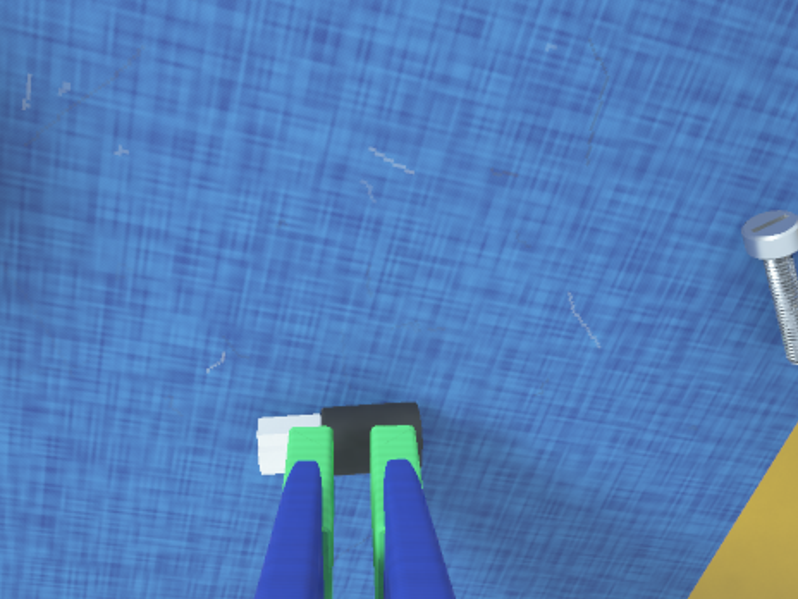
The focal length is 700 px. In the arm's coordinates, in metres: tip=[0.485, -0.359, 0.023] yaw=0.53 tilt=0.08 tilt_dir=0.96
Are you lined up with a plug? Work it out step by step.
Plug: pixel (346, 434)
Spot straight below the gripper: (343, 394)
Error right in the picture ~ 0.000 m
Error up in the picture ~ -0.002 m
Picture right, in the arm's axes = (cos(yaw), sin(yaw)) = (cos(0.53), sin(0.53)) = (0.863, 0.506)
Picture up, in the arm's axes = (-sin(yaw), cos(yaw)) = (-0.506, 0.863)
Move = error right * picture right + error up * picture up = 0.000 * (0.863, 0.506) + (-0.002) * (-0.506, 0.863) = (0.001, -0.002) m
Goal = tip + move = (0.485, -0.359) + (0.001, -0.002) = (0.486, -0.361) m
Distance to move = sqrt(0.001**2 + (-0.002)**2) = 0.002 m
Lined up (within 0.02 m)? 0.002 < 0.02, so yes
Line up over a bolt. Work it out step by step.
Bolt: pixel (779, 271)
Spot straight below the gripper: (343, 394)
Error right in the picture ~ 0.097 m
Error up in the picture ~ 0.033 m
Picture right, in the arm's axes = (cos(yaw), sin(yaw)) = (cos(0.53), sin(0.53)) = (0.863, 0.506)
Picture up, in the arm's axes = (-sin(yaw), cos(yaw)) = (-0.506, 0.863)
Move = error right * picture right + error up * picture up = 0.097 * (0.863, 0.506) + 0.033 * (-0.506, 0.863) = (0.067, 0.078) m
Goal = tip + move = (0.485, -0.359) + (0.067, 0.078) = (0.552, -0.281) m
Distance to move = sqrt(0.067**2 + 0.078**2) = 0.103 m
Lined up already (within 0.02 m)? 0.103 >= 0.02, so no
